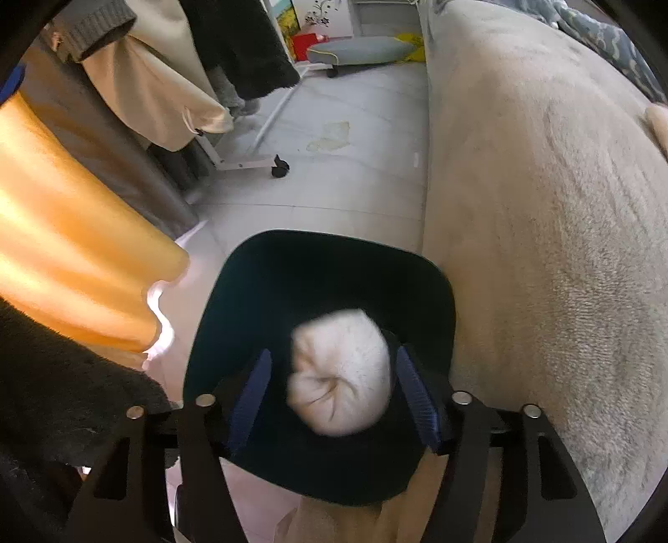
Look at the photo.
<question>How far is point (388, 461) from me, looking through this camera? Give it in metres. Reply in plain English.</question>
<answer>0.158m, roughly.</answer>
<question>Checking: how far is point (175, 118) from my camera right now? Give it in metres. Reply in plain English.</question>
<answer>It's 0.316m away.</answer>
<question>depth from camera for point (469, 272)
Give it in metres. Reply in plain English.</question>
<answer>The depth is 0.153m.</answer>
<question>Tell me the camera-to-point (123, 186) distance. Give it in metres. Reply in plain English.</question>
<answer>Approximately 0.396m.</answer>
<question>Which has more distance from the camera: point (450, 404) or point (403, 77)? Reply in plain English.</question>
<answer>Point (403, 77), by depth.</answer>
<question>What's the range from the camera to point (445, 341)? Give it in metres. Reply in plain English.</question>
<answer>That's 0.178m.</answer>
